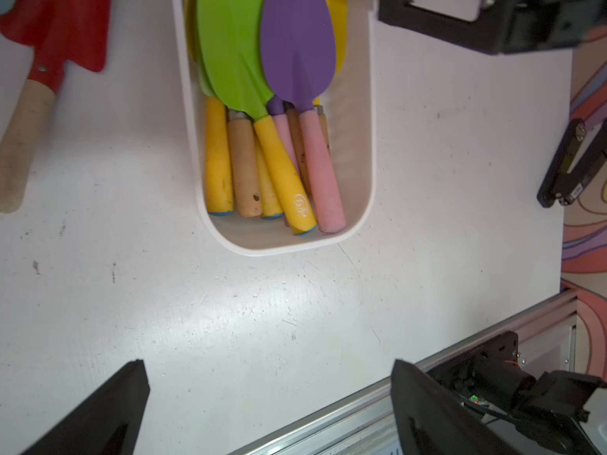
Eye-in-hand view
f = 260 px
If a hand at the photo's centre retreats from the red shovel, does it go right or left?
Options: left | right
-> right
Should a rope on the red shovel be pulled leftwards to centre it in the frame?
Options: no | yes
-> no
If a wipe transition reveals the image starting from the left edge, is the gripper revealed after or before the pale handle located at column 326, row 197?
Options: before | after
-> before
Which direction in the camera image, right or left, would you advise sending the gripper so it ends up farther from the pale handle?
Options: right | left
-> left
